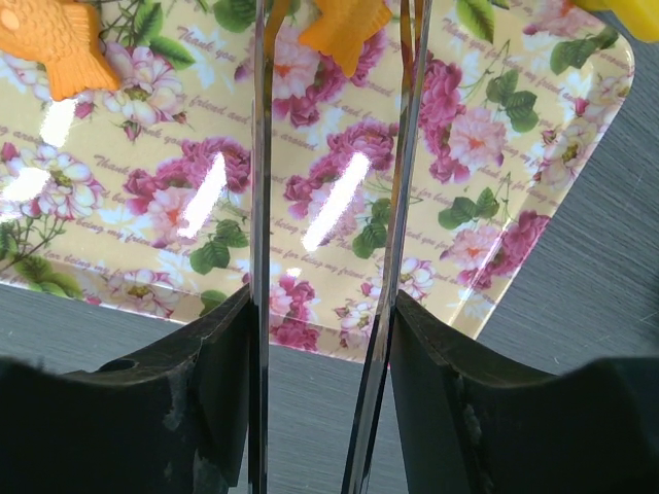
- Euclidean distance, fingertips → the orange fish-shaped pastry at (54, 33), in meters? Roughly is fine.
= 0.14
